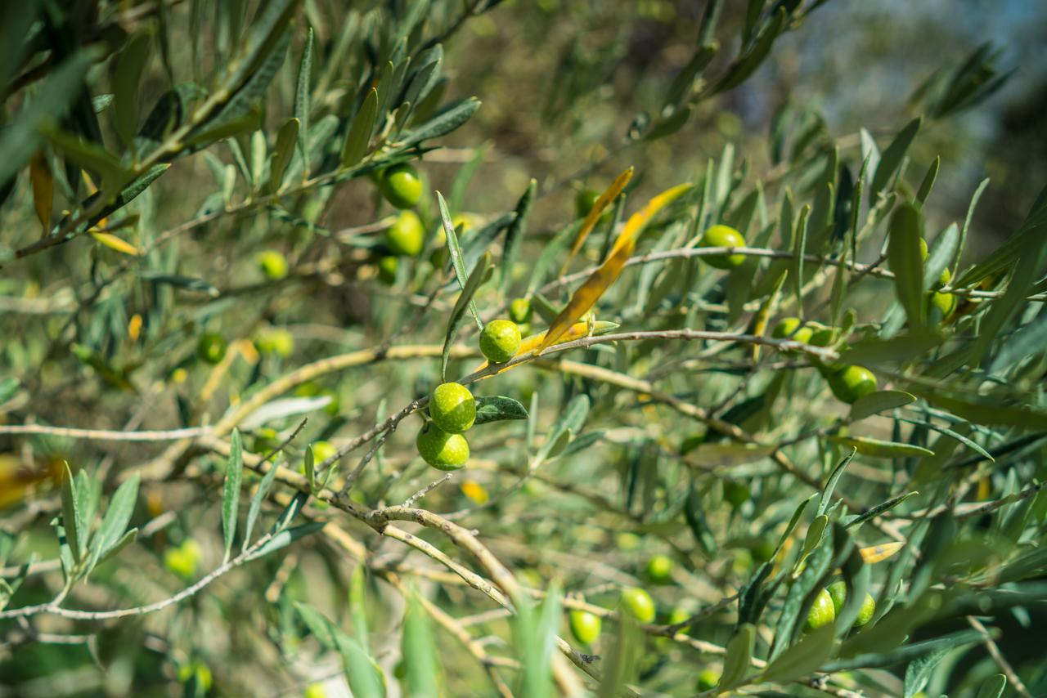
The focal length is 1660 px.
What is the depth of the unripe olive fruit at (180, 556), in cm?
87.3
